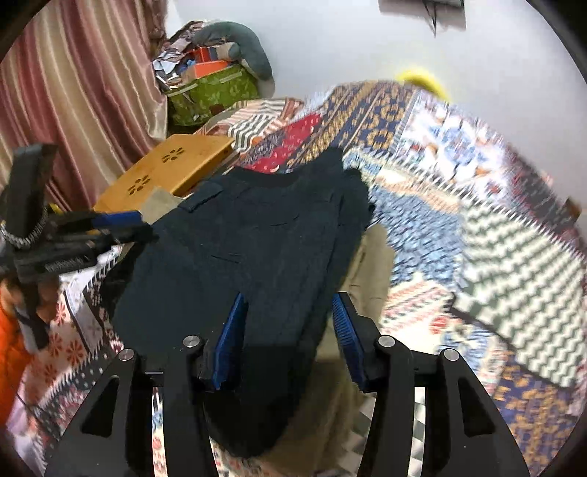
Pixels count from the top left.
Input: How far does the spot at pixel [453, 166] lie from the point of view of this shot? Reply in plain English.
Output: The camera sees the spot at pixel [453, 166] at a depth of 26.8 cm.
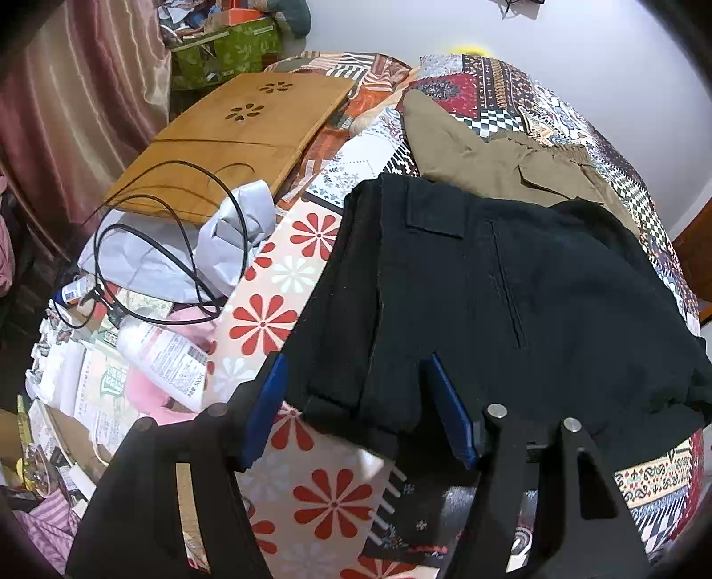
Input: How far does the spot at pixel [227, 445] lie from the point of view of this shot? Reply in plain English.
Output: The camera sees the spot at pixel [227, 445] at a depth of 6.2 cm.
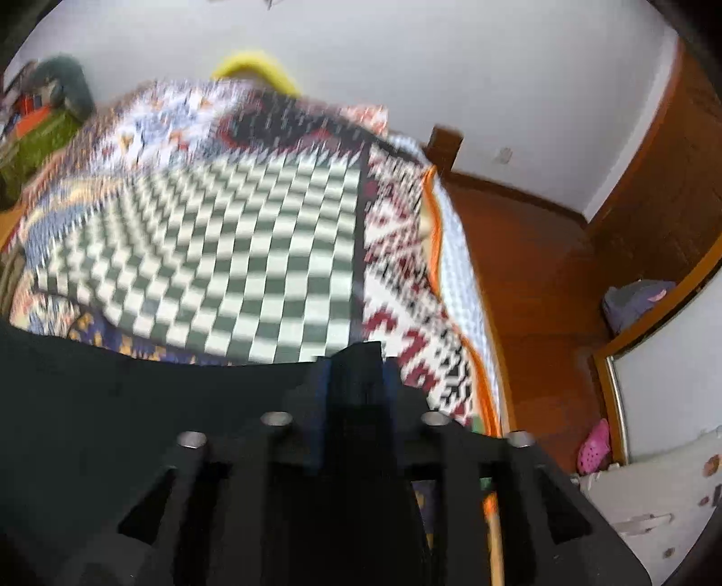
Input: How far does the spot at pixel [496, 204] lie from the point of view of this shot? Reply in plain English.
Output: The camera sees the spot at pixel [496, 204] at a depth of 128.4 cm.
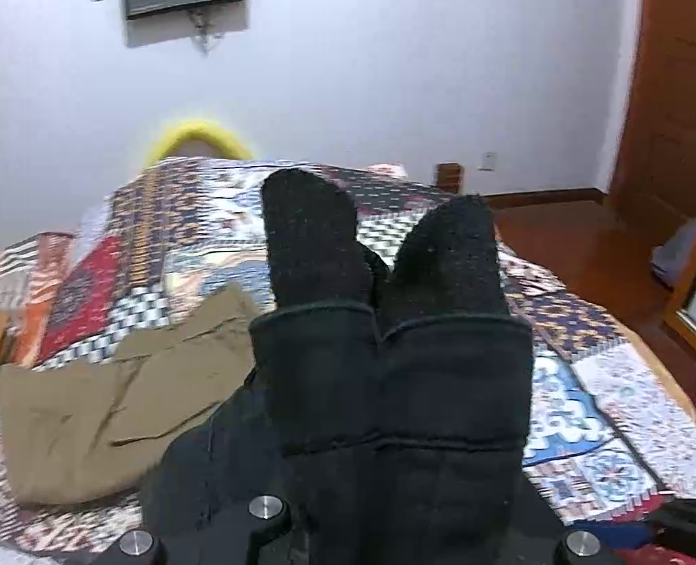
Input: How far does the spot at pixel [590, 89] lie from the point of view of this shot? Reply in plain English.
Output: The camera sees the spot at pixel [590, 89] at a depth of 177.2 cm.
